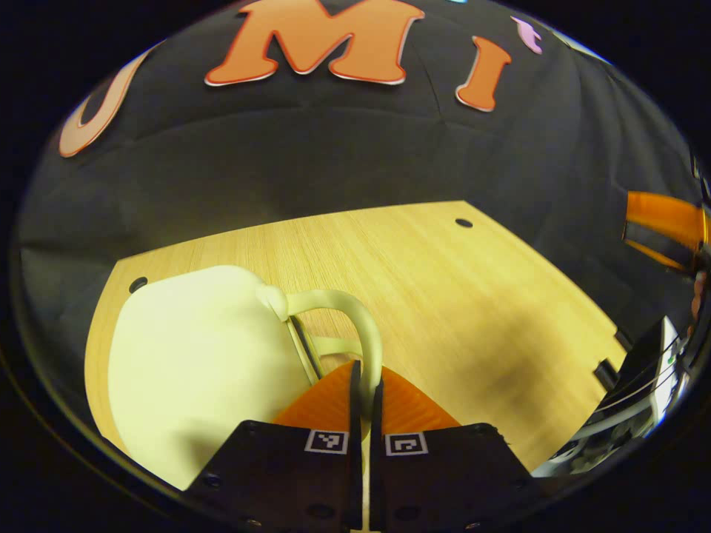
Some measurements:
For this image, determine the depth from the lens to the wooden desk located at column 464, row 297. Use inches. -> The wooden desk located at column 464, row 297 lies at roughly 16.6 inches from the camera.
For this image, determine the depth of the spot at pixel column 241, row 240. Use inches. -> The spot at pixel column 241, row 240 lies at roughly 21.3 inches from the camera.
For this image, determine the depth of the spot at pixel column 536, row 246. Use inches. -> The spot at pixel column 536, row 246 lies at roughly 34.3 inches from the camera.
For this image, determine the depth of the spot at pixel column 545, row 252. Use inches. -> The spot at pixel column 545, row 252 lies at roughly 32.8 inches from the camera.
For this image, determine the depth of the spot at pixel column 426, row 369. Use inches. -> The spot at pixel column 426, row 369 lies at roughly 12.0 inches from the camera.
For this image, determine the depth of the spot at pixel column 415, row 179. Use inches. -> The spot at pixel column 415, row 179 lies at roughly 23.6 inches from the camera.
